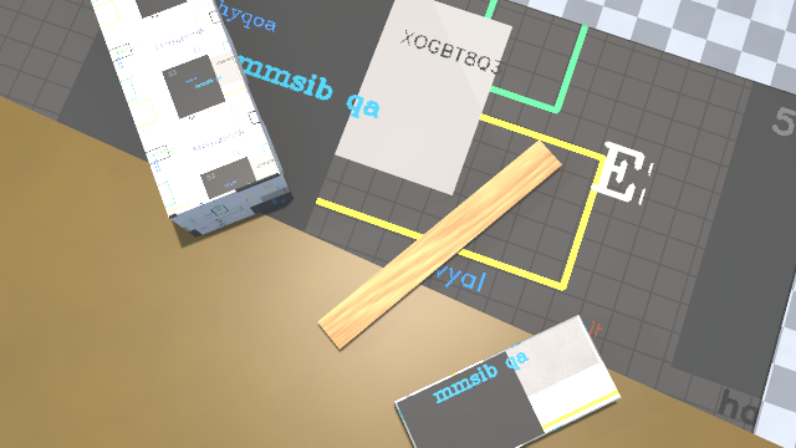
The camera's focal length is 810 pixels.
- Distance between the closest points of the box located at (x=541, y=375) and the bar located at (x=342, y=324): 3.6 cm
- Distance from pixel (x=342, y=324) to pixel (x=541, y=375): 9.8 cm
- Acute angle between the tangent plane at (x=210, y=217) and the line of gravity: 0 deg
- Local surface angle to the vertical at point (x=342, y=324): 90 deg
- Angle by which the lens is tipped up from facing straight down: 11 deg
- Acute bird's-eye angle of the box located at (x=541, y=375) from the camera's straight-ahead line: 66 deg
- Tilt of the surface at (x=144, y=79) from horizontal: 0 deg
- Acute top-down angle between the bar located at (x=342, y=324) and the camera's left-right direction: 40 deg
